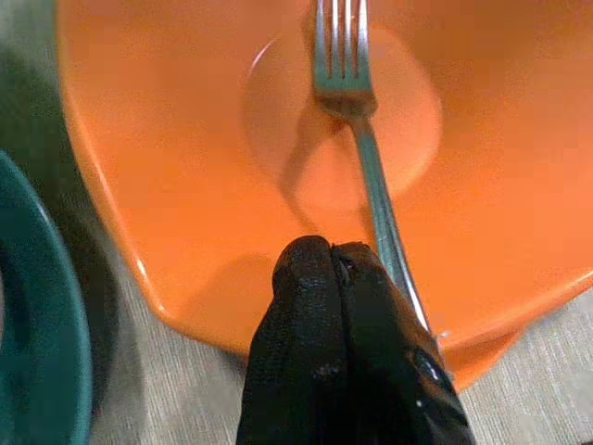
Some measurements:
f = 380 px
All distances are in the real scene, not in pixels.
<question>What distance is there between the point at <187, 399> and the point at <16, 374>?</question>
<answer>6.4 cm</answer>
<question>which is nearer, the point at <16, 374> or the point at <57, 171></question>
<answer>the point at <16, 374></answer>
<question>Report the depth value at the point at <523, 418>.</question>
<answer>16.1 cm</answer>
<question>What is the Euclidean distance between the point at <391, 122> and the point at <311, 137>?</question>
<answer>3.6 cm</answer>
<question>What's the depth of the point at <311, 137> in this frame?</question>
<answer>16.5 cm</answer>
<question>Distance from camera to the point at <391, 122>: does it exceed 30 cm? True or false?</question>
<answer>false</answer>
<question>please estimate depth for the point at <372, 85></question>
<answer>16.7 cm</answer>
